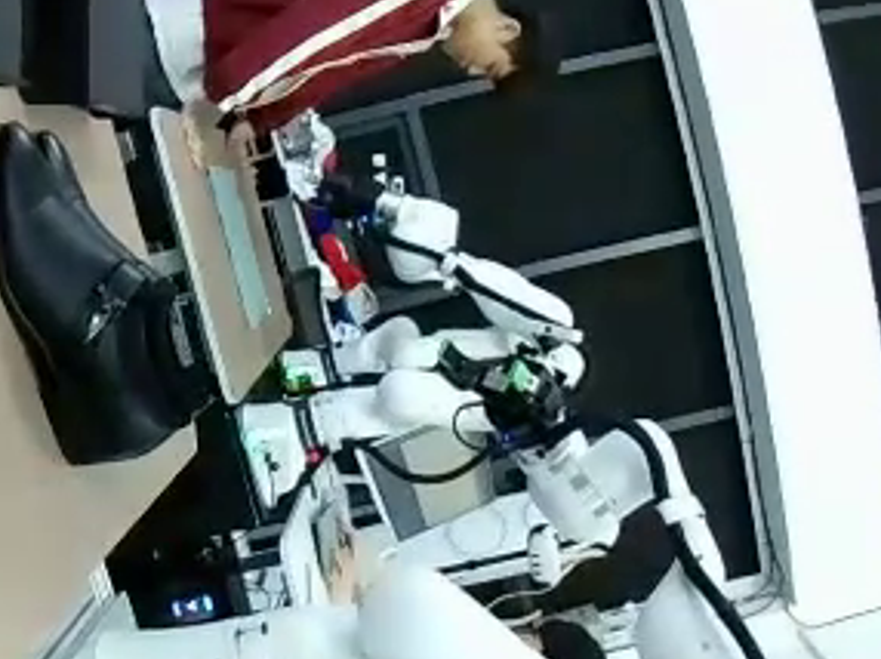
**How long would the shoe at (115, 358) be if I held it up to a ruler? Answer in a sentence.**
At full length, the shoe at (115, 358) measures close to 26.1cm.

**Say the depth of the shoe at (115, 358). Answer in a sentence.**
The shoe at (115, 358) has a depth from the camera of 80.8cm.

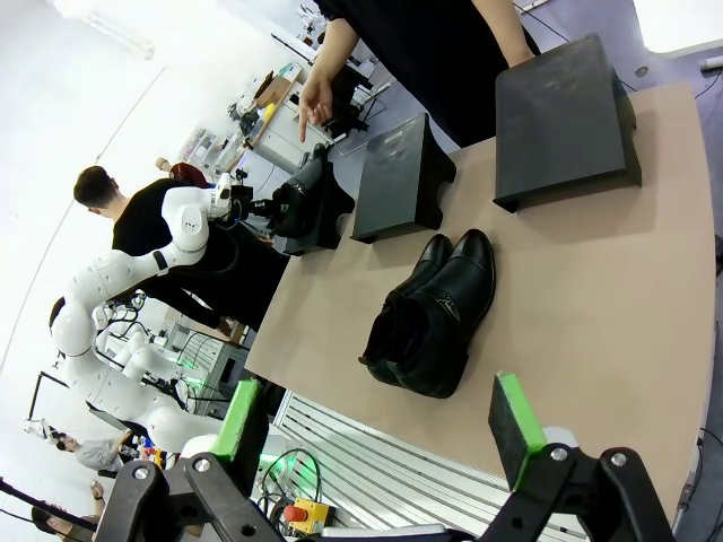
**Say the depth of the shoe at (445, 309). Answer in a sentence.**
The shoe at (445, 309) has a depth from the camera of 55.1cm.

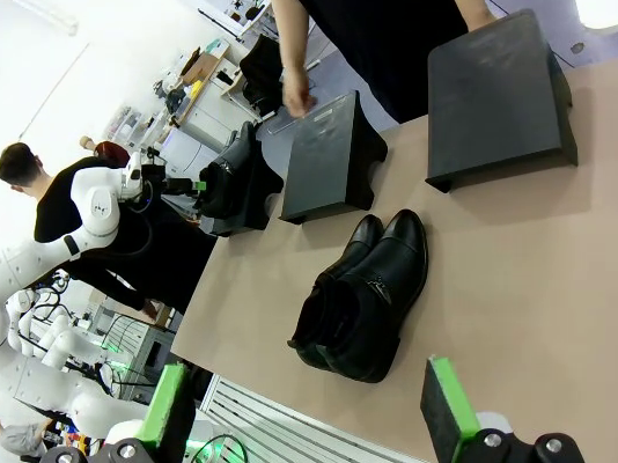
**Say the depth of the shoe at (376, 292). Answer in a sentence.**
The shoe at (376, 292) has a depth from the camera of 55.1cm.

